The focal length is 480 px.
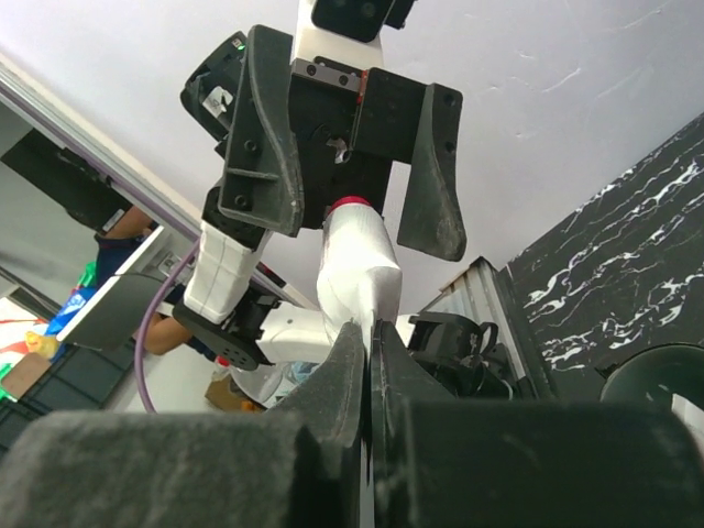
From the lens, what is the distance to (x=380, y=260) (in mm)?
165

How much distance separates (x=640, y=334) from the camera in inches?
18.19

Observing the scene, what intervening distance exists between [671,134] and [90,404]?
246.0 cm

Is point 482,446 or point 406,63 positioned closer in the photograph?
point 482,446

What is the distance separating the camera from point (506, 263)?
805 millimetres

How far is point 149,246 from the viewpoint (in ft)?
3.099

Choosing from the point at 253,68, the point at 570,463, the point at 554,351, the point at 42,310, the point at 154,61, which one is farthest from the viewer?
the point at 42,310

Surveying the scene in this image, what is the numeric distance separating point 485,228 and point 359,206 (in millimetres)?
602

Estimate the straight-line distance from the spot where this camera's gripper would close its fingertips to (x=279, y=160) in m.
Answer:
0.102

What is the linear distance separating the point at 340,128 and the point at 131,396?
2.517 metres

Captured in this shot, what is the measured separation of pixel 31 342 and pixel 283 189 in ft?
9.224

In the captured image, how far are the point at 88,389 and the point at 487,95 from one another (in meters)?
2.323

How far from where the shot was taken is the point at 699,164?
55.4cm

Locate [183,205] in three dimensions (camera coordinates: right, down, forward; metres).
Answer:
(-0.271, -0.095, 0.784)

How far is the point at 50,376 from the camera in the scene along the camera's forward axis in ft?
7.327

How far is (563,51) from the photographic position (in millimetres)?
653

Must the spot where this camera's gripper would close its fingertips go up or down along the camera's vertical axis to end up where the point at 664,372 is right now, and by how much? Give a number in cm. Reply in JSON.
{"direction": "down", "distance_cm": 5.5}

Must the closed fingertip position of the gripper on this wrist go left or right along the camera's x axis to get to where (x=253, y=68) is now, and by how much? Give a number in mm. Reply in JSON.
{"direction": "left", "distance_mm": 49}

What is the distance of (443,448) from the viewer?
0.119ft

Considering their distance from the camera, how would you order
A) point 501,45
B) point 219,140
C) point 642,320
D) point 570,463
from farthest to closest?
point 501,45
point 642,320
point 219,140
point 570,463

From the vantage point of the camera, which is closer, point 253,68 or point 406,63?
point 253,68

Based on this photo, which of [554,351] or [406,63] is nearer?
[554,351]

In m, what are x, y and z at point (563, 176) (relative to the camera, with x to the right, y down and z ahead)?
(0.335, -0.138, 0.736)

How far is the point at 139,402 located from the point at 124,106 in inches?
80.91

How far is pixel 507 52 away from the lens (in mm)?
661

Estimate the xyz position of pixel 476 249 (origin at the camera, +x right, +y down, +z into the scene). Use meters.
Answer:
(0.214, -0.025, 0.805)

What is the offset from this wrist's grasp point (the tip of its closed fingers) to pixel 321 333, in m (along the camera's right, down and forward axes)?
(-0.034, 0.060, 0.397)
